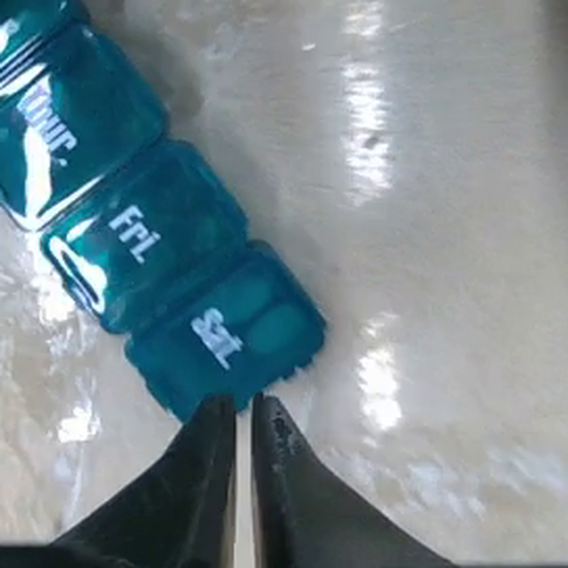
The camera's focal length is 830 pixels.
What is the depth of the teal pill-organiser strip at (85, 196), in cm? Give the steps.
Physical size: about 3.4 cm
Edges: (38, 236), (165, 131)
Size in pixels = sqrt((165 - 38)^2 + (236 - 131)^2) = 165 px
Depth = focal length * physical size / size in pixels = 830 * 3.4 / 165 = 17.1 cm
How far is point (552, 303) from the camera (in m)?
0.20
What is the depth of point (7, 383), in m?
0.21
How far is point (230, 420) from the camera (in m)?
0.13
